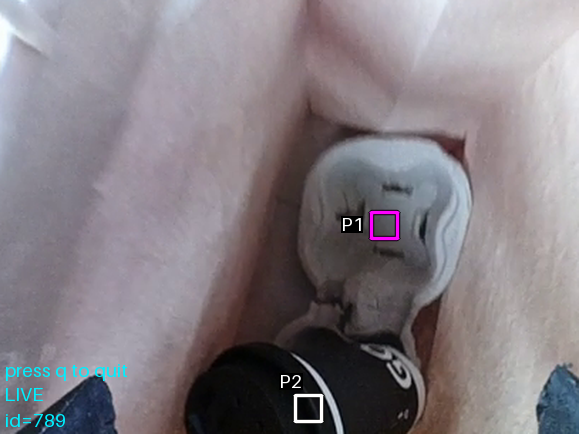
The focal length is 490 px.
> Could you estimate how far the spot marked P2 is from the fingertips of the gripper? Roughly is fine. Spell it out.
Ten centimetres
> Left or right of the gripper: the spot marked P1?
Right
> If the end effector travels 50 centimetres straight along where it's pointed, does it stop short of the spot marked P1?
Nope
